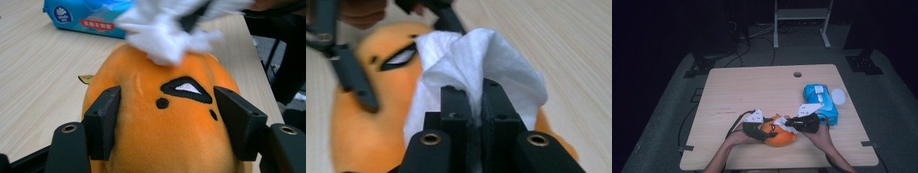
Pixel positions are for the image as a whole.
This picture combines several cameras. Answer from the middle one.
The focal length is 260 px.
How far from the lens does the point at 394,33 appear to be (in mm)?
142

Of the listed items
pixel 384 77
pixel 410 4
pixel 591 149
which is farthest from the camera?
pixel 591 149

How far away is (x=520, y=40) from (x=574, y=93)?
83 mm

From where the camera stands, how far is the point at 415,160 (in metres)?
0.060

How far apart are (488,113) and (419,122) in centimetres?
3.0

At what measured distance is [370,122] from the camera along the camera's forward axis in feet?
0.337

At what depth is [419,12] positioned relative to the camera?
0.623 ft

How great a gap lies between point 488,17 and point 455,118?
261 mm

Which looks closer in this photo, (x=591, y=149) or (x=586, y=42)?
(x=591, y=149)

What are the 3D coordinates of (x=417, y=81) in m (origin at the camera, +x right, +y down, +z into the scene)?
(-0.017, -0.002, 0.107)

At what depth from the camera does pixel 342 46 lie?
132mm

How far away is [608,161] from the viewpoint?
0.672 ft

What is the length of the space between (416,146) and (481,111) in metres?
0.031

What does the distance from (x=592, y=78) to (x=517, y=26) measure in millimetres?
100

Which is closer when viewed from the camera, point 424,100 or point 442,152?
point 442,152

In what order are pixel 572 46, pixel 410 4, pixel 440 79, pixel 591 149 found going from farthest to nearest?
pixel 572 46, pixel 591 149, pixel 410 4, pixel 440 79

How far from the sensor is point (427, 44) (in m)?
0.115

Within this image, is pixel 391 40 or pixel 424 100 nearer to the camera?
pixel 424 100

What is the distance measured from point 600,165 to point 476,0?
0.236 metres

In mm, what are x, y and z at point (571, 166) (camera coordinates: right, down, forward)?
(25, 18, 60)

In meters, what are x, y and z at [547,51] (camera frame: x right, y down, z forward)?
(0.094, -0.038, 0.280)

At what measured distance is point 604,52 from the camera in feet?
0.927

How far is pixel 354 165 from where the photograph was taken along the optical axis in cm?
9.7
